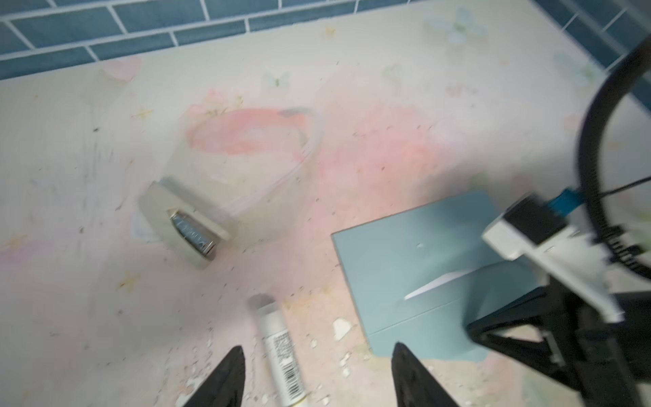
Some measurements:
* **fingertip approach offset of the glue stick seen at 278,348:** 79 mm
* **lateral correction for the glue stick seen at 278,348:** Left
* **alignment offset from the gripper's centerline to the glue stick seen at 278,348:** 33 mm to the left, then 103 mm down
